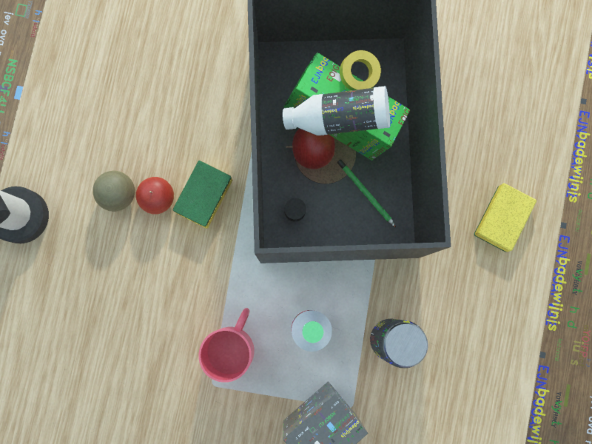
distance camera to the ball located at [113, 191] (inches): 42.4
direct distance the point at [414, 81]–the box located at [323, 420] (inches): 21.1
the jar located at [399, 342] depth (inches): 38.3
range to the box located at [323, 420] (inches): 37.4
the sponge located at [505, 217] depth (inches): 44.0
